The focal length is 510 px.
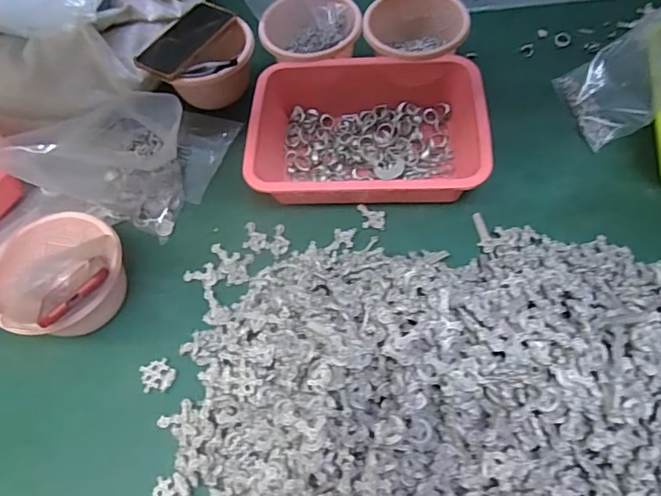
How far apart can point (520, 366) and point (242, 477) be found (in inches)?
10.83

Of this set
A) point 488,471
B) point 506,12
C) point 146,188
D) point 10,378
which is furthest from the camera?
point 506,12

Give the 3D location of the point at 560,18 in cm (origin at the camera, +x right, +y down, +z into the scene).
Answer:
(39.0, -39.0, 85.2)

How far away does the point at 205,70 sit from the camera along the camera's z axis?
0.721 meters

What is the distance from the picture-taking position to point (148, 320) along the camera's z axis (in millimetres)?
633

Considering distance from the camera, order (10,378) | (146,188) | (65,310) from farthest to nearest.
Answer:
(146,188) > (10,378) > (65,310)

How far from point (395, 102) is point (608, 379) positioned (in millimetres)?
499

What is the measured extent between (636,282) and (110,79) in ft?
2.438

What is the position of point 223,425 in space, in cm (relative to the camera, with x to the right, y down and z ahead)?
(-11.2, 18.7, 53.5)

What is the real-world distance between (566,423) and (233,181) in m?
0.513

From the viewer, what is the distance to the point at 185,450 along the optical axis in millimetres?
532

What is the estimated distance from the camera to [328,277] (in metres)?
0.582

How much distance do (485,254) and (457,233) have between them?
4.8 cm

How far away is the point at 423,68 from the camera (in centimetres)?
73.4

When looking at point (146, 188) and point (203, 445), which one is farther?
point (146, 188)

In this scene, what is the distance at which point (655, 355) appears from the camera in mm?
433

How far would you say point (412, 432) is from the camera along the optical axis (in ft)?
1.364

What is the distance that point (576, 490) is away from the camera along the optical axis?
440 millimetres

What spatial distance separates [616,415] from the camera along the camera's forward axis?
15.78 inches

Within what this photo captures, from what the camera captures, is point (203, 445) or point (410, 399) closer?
point (410, 399)

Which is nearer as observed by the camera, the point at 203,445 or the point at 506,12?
the point at 203,445

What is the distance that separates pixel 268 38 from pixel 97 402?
55.5 cm

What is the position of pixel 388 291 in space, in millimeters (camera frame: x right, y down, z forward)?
(60, 44, 520)
